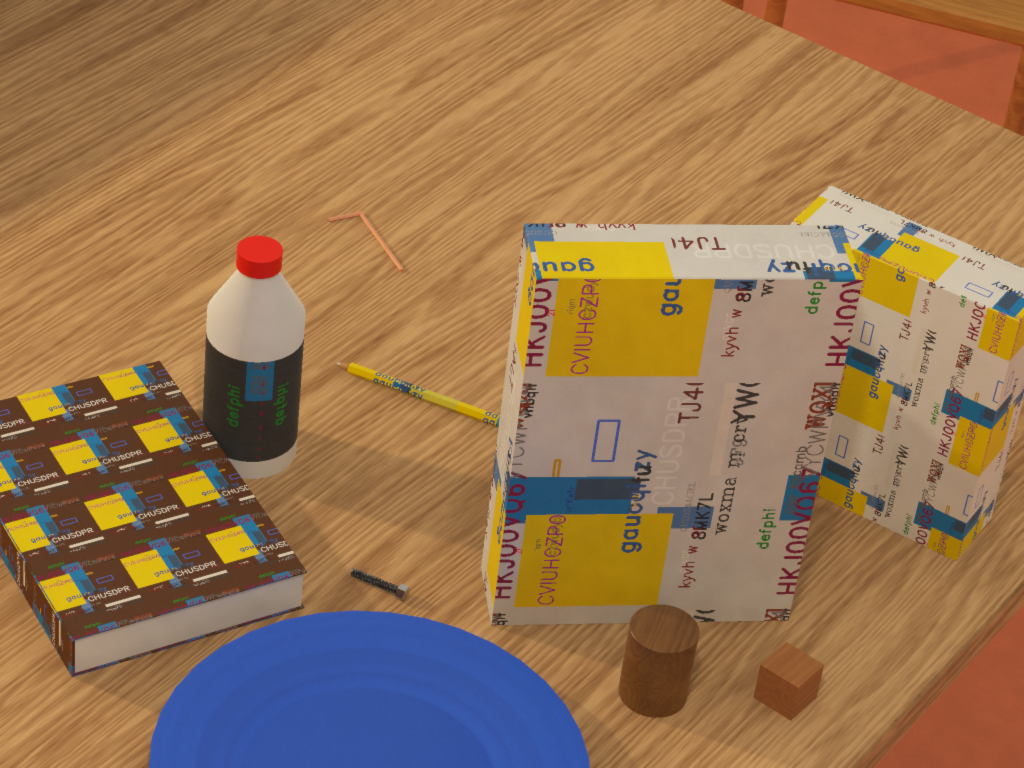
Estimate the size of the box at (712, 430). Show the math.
Real size: about 20.5 cm
Edge pixels: (501, 404), (826, 445)
Size in pixels = sqrt((826 - 501)^2 + (445 - 404)^2) = 328 px
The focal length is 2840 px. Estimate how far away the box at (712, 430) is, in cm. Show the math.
Depth = focal length * real size / size in pixels = 2840 * 20.5 / 328 = 177.5 cm
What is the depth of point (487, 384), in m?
2.030
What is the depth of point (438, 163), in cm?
224.4
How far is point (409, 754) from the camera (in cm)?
173.1
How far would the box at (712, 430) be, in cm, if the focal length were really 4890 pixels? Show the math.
Depth = focal length * real size / size in pixels = 4890 * 20.5 / 328 = 305.6 cm
